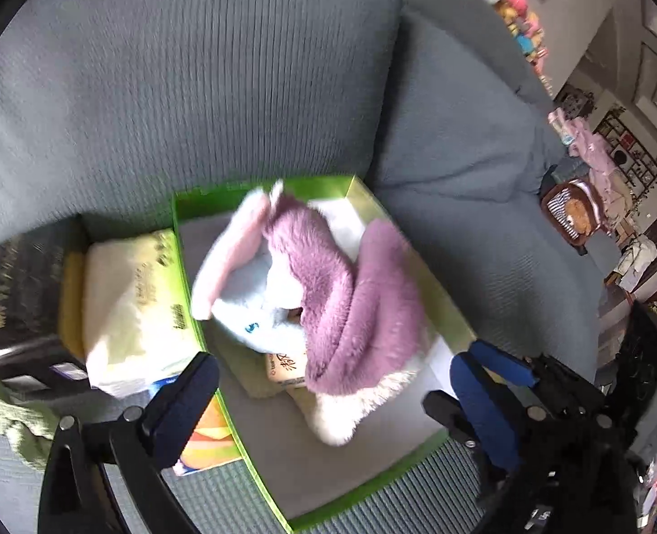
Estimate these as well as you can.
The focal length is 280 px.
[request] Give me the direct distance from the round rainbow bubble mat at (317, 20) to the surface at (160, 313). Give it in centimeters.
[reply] not in view
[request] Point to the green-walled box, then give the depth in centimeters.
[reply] (337, 481), 16.9 cm
